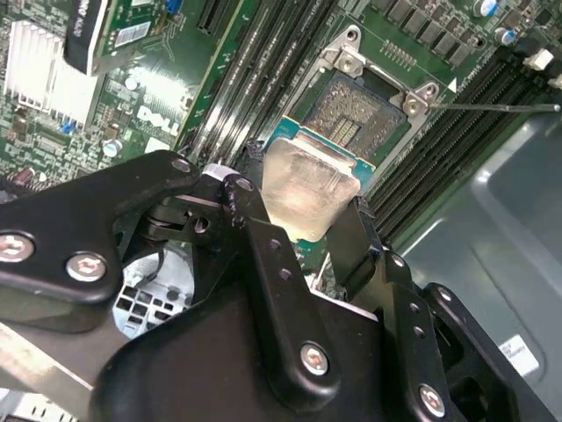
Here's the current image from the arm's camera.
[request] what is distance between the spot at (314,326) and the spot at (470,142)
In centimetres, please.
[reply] around 19.2 cm
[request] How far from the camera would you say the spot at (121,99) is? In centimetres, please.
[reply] around 20.3 cm
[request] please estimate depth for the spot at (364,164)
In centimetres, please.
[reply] around 14.4 cm
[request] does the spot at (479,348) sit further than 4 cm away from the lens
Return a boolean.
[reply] true
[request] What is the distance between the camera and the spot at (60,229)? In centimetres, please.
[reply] around 6.4 cm
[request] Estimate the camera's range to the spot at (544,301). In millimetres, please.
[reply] around 158 mm
